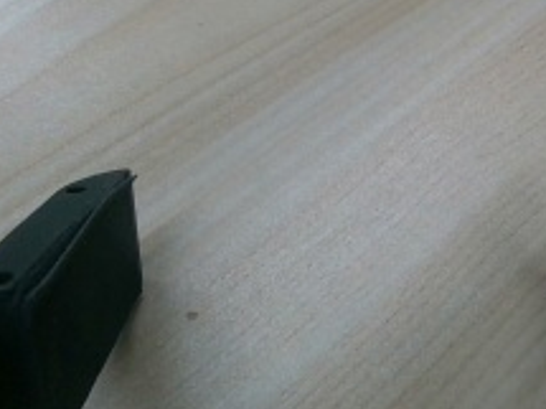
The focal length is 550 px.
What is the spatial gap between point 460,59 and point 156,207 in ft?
0.254

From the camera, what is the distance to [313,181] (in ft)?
0.374

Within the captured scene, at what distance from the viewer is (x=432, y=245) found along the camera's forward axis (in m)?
0.107

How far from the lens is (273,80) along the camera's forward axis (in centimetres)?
12.6

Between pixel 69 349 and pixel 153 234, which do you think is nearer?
pixel 69 349

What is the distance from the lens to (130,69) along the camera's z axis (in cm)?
12.8

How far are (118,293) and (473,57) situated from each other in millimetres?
95

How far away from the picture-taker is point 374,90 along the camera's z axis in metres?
0.123

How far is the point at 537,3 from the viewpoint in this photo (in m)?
0.133

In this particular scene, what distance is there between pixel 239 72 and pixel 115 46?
1.22 inches

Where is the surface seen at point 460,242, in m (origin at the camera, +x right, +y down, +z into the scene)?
(0.037, 0.007, 0.107)

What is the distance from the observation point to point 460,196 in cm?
11.1

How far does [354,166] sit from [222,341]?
4.4 cm

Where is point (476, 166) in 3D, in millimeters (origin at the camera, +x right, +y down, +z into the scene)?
(43, -8, 114)

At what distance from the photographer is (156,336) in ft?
0.336

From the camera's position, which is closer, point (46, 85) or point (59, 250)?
point (59, 250)

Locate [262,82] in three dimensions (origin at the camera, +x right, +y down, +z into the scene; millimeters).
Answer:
(-2, -28, 125)

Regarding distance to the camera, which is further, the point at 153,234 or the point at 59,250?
the point at 153,234

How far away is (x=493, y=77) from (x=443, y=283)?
52 millimetres

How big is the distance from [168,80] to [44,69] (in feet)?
0.096

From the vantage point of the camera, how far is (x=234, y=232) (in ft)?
0.361

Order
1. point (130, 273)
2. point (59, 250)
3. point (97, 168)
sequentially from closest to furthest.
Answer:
point (59, 250)
point (130, 273)
point (97, 168)

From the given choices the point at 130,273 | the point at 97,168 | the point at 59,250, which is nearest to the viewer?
the point at 59,250
